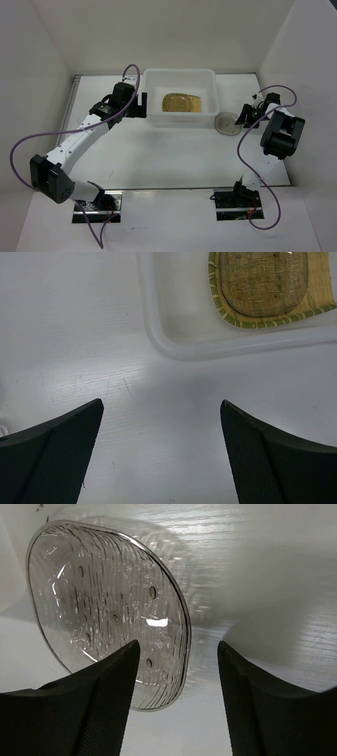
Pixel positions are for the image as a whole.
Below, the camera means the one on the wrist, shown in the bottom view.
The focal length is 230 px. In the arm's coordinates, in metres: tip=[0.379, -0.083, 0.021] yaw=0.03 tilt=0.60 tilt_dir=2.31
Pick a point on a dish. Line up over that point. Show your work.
Dish: at (102, 595)
Going straight down, the gripper lands at: (184, 638)
Gap right in the image ≈ -0.071 m
Gap up in the image ≈ 0.021 m
Image right, in the arm's axes = (cos(yaw), sin(yaw)) = (cos(0.03), sin(0.03)) = (1.000, 0.030)
Image up, in the arm's axes = (-sin(yaw), cos(yaw)) = (-0.030, 1.000)
Move = gap right × image right + gap up × image up = -0.071 × (1.000, 0.030) + 0.021 × (-0.030, 1.000) = (-0.072, 0.019) m
Goal = tip + move = (0.379, -0.083) + (-0.072, 0.019) = (0.307, -0.064) m
Length of the move = √((-0.072)² + 0.019²) = 0.074 m
Already lined up (within 0.02 m)? 0.074 ≥ 0.02, so no
